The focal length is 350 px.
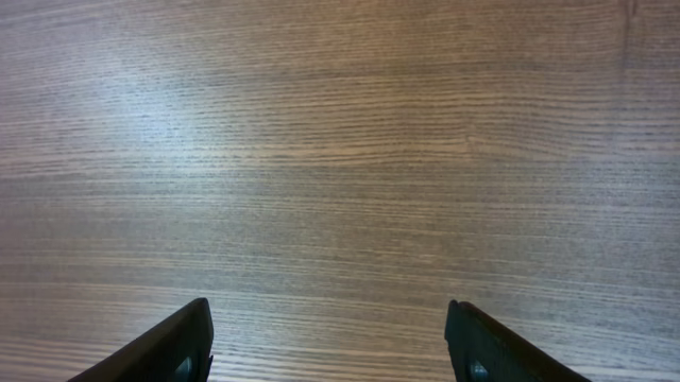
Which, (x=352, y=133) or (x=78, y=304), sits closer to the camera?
(x=352, y=133)

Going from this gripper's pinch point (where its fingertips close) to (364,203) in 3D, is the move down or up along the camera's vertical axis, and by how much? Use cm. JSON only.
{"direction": "up", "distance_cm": 2.7}

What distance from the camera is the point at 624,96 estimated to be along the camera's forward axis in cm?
18.0

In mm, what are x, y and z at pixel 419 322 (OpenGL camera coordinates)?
(50, -80, -209)

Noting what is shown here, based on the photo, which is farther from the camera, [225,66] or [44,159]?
[44,159]

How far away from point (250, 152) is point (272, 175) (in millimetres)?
20

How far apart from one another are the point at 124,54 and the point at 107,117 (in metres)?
0.043

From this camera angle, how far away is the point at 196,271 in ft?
0.756

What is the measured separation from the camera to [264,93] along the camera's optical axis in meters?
0.211

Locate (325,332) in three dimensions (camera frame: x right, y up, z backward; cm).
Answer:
(-0.7, -9.1, -22.0)

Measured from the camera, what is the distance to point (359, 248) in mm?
211

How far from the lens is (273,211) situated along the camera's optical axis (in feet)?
0.713

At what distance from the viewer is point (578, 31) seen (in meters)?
0.180

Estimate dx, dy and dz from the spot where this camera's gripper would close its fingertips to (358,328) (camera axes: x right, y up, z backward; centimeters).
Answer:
(1.4, -5.2, -12.1)

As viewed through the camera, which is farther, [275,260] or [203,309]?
[275,260]

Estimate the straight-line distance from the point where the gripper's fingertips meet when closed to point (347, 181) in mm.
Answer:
120

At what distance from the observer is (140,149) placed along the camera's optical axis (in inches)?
8.99

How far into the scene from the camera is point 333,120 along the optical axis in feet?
0.675

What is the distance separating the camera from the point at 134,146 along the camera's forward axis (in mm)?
229

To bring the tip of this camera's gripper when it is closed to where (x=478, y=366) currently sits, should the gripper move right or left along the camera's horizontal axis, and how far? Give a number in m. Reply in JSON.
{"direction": "right", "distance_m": 0.032}

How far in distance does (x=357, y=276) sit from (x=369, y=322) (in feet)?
0.099

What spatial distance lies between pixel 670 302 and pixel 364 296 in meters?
0.166

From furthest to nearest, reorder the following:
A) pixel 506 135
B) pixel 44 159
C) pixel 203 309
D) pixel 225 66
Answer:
1. pixel 44 159
2. pixel 225 66
3. pixel 506 135
4. pixel 203 309

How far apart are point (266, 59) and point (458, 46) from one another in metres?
0.112

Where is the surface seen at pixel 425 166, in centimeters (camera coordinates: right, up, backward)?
(5.1, 1.4, -20.0)

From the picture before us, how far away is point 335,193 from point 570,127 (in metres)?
0.135

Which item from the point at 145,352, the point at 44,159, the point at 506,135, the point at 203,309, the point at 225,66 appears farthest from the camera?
the point at 44,159
